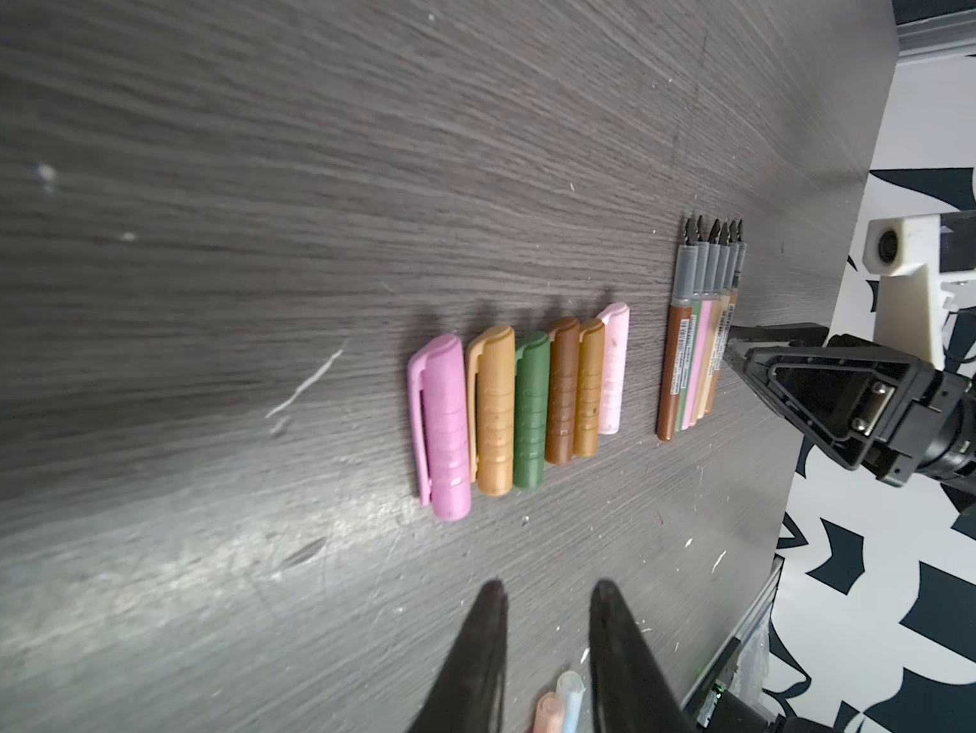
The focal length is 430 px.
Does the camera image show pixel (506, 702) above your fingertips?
No.
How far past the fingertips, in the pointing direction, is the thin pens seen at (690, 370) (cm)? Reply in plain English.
Estimated 17.1 centimeters.
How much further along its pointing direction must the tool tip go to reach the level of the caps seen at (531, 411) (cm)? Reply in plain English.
About 7.7 centimeters, forward only.
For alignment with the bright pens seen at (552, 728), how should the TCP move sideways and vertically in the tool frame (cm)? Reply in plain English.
0.5 centimeters to the right and 18.2 centimeters down, then it's aligned.
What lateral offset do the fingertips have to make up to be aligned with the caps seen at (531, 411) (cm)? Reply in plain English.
0.4 centimeters to the left to line up with the caps seen at (531, 411).
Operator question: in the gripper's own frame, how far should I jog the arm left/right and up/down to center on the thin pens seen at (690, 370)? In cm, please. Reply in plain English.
In the tool frame, pointing the fingers straight at the thin pens seen at (690, 370) calls for a shift of 9.2 centimeters to the right and 3.3 centimeters down.
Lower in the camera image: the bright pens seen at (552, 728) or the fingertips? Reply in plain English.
The bright pens seen at (552, 728) is lower in the camera image.
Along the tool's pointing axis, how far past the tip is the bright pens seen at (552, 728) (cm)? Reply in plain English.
6.3 centimeters along the approach axis.
